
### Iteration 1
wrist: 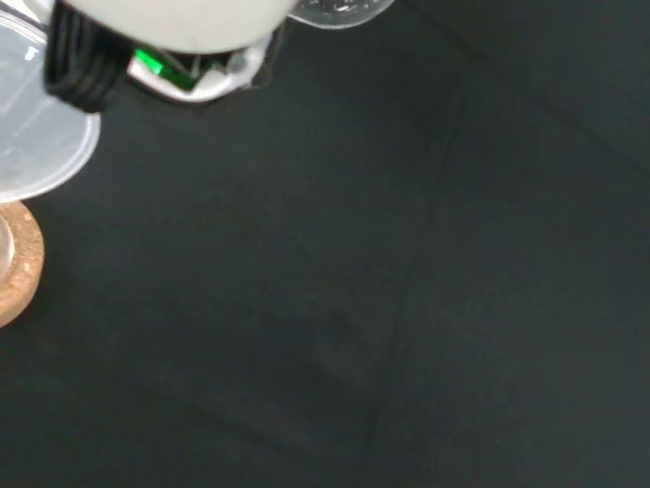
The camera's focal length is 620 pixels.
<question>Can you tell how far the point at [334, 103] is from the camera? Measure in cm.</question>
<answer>50</answer>
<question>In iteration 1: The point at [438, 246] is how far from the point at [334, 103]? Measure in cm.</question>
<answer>14</answer>

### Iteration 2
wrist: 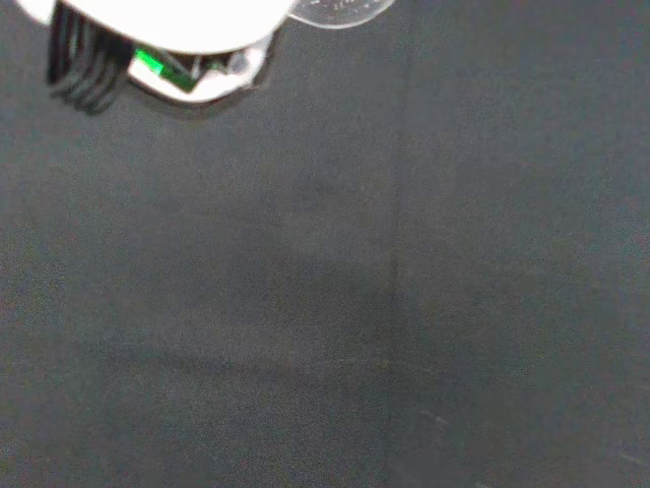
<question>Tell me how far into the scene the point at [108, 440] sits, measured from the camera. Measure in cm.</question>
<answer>25</answer>
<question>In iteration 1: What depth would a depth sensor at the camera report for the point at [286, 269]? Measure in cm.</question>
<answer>43</answer>
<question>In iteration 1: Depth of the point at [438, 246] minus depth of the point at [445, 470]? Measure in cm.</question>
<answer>7</answer>
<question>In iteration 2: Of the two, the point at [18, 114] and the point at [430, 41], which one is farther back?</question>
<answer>point at [430, 41]</answer>
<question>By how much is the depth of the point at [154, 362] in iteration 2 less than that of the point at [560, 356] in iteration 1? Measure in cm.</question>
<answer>25</answer>
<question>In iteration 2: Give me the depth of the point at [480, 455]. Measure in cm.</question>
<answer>27</answer>
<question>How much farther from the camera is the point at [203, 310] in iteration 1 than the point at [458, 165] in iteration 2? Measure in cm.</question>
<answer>7</answer>
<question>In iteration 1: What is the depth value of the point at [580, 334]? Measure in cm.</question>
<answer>53</answer>
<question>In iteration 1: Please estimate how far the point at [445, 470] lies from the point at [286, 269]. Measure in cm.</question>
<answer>17</answer>
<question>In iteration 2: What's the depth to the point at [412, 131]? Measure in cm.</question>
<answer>33</answer>
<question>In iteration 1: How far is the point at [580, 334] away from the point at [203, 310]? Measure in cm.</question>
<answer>32</answer>
